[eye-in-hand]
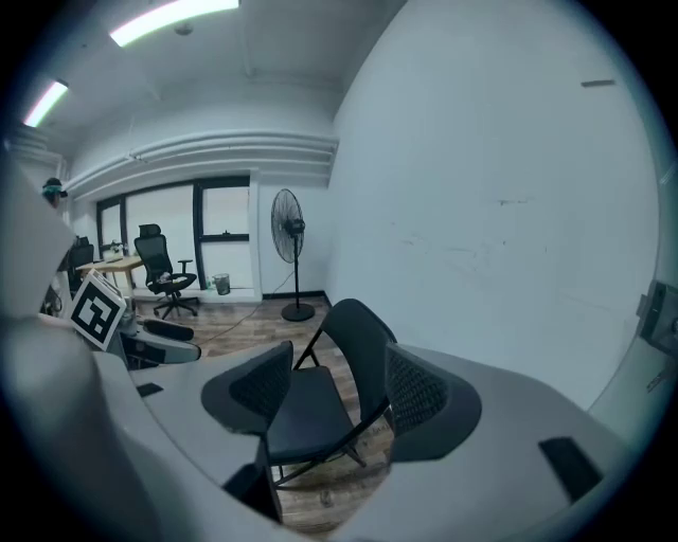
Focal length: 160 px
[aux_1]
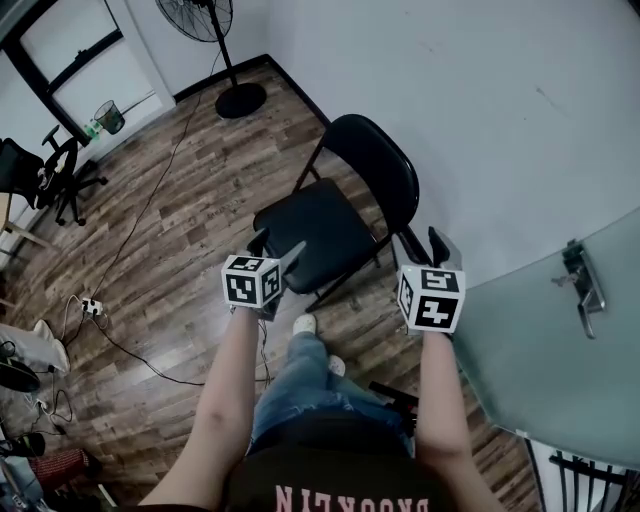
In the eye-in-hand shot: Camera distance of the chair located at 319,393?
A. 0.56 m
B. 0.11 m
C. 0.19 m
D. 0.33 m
A
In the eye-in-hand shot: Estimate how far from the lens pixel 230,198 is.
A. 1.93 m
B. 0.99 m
A
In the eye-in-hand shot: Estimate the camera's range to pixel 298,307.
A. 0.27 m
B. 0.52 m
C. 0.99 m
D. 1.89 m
D
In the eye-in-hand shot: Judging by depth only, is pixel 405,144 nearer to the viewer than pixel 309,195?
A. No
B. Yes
B
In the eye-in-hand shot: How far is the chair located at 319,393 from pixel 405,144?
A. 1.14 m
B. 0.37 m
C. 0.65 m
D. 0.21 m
A
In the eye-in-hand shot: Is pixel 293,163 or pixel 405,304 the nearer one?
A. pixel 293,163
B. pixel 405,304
B
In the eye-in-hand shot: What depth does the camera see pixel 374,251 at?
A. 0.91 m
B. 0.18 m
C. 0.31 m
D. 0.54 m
A
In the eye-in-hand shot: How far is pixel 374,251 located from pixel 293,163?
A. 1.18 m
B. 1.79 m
B
